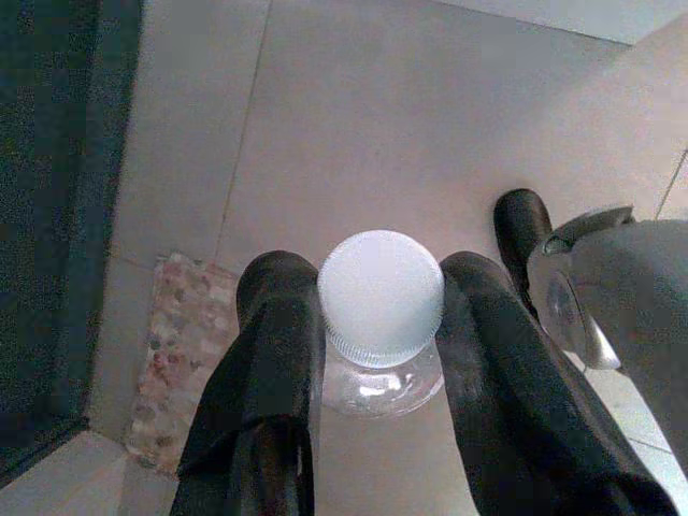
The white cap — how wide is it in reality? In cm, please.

Approximately 2.4 cm.

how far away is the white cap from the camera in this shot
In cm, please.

Approximately 8.8 cm.

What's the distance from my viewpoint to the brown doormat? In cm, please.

Approximately 71.6 cm.

